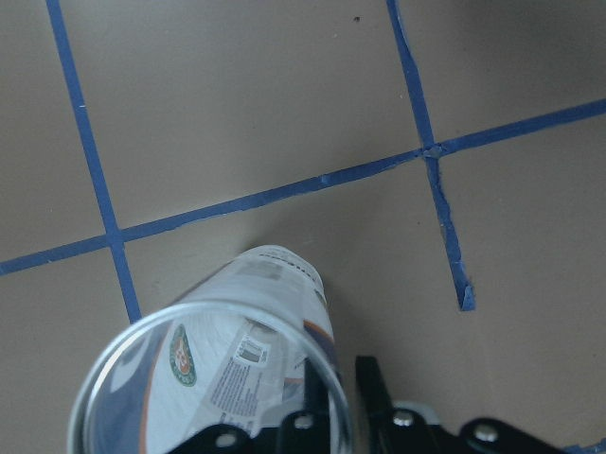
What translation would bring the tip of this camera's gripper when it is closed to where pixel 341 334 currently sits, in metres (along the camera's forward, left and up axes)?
(0.166, -0.014, -0.022)

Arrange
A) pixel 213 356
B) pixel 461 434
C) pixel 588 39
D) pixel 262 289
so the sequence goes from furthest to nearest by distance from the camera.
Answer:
pixel 588 39 > pixel 213 356 > pixel 262 289 > pixel 461 434

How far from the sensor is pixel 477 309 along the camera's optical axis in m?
0.319

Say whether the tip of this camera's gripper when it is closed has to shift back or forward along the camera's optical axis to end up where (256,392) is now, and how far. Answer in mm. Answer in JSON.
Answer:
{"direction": "forward", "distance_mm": 53}

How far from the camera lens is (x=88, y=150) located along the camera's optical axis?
1.100ft

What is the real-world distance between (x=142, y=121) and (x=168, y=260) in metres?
0.107

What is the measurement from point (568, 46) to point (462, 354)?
0.759ft

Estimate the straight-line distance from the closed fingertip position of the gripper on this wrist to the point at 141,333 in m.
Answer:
0.078

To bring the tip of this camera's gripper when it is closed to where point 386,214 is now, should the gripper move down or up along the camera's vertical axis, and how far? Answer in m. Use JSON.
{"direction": "up", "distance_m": 0.067}

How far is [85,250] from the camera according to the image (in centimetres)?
33.9

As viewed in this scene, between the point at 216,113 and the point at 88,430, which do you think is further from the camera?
the point at 216,113

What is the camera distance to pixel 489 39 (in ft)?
1.016

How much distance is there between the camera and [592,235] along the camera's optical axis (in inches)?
12.23

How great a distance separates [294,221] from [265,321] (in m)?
0.163

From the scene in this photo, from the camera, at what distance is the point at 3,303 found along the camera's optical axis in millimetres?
346

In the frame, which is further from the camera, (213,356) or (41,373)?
(41,373)

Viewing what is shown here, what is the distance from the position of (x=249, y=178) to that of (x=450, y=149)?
0.148 metres

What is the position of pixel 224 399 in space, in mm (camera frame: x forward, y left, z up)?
(206, 39, -82)

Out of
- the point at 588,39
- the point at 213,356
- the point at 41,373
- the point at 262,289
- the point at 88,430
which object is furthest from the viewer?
the point at 41,373

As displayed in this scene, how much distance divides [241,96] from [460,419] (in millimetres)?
289

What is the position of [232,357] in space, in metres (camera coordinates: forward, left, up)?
(0.232, 0.040, -0.070)

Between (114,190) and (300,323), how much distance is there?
22.7cm

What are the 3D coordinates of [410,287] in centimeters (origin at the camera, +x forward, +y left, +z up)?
(32.2, -7.6, -4.5)

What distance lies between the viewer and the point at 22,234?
342mm

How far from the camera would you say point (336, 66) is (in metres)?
0.318

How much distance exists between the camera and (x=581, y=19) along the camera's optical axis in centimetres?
30.4

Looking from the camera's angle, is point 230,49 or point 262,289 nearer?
point 262,289
